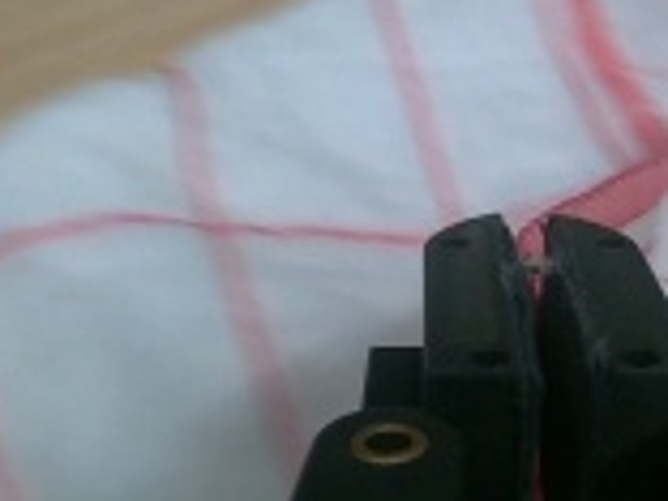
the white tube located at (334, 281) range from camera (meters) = Not in this picture.
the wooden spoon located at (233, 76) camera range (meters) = Not in frame.
